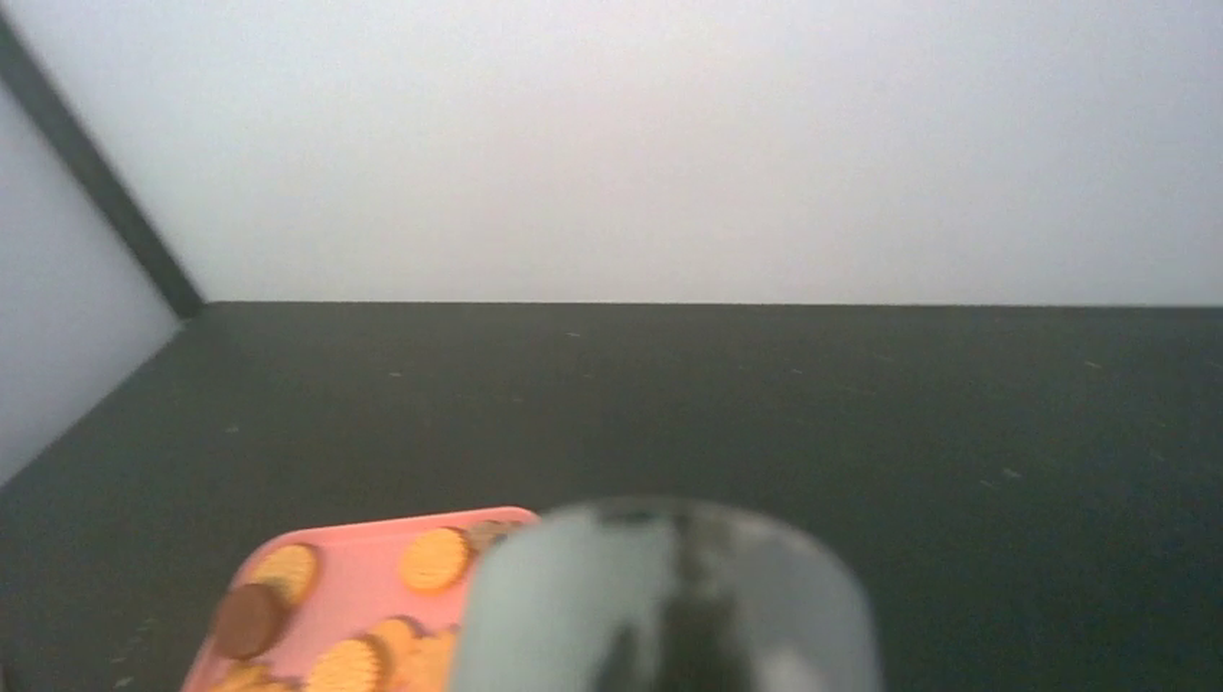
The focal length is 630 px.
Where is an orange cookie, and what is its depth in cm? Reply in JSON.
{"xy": [434, 558], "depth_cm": 41.3}
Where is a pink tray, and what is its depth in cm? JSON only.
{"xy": [358, 594], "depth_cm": 41.3}
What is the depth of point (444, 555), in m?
0.413
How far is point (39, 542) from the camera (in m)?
0.502
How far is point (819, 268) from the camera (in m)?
0.574
